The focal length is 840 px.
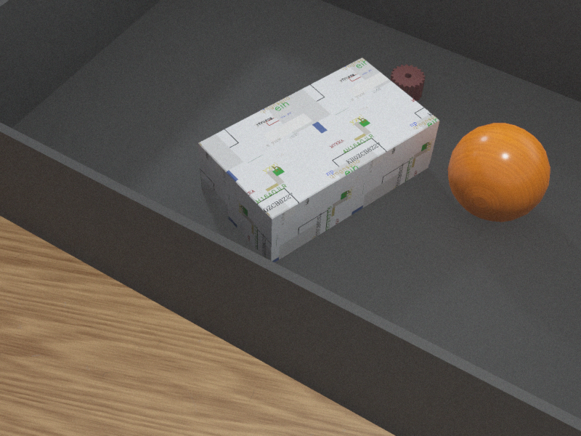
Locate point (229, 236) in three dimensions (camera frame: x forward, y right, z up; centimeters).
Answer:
(68.7, -5.0, -1.5)

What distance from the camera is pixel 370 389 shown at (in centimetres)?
55.9

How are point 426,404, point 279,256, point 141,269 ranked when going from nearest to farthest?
1. point 426,404
2. point 141,269
3. point 279,256

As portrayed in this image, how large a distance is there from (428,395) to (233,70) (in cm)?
40.9

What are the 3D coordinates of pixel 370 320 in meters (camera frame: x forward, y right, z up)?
(0.504, 0.048, -0.061)

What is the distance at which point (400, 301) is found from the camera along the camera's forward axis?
652mm

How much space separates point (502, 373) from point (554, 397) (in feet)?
0.127

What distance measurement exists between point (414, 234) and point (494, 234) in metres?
0.066

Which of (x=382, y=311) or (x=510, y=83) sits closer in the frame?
(x=382, y=311)

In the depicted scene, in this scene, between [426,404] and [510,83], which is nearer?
[426,404]

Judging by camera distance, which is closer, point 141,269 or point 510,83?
point 141,269

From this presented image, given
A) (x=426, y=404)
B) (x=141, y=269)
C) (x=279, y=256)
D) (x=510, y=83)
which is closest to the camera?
(x=426, y=404)

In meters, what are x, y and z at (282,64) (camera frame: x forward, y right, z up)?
(0.821, -0.007, 0.150)

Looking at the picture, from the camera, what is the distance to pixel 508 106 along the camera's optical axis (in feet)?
2.601

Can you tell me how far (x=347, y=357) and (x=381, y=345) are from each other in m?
0.040

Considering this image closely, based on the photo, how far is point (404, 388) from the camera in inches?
21.05

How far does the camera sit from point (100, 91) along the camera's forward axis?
0.790 meters

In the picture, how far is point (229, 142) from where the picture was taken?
0.672 meters

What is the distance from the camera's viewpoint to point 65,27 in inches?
30.04

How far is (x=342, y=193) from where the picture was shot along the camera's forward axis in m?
0.669

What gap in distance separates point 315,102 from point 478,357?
0.245m

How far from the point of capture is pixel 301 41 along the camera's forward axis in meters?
0.844

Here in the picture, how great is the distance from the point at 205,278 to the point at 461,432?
196 millimetres
